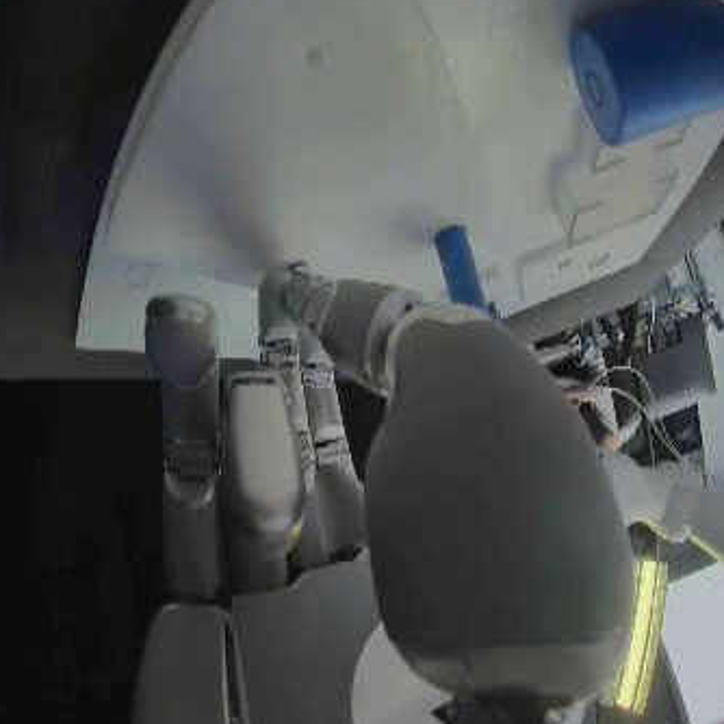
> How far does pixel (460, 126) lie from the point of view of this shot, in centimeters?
8.5 centimeters
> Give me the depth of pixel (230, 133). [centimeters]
7.0 centimeters
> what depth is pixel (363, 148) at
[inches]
3.4 inches
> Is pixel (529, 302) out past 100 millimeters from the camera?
yes
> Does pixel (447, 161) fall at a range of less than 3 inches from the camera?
no
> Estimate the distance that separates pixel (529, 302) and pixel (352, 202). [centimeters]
27.8 centimeters
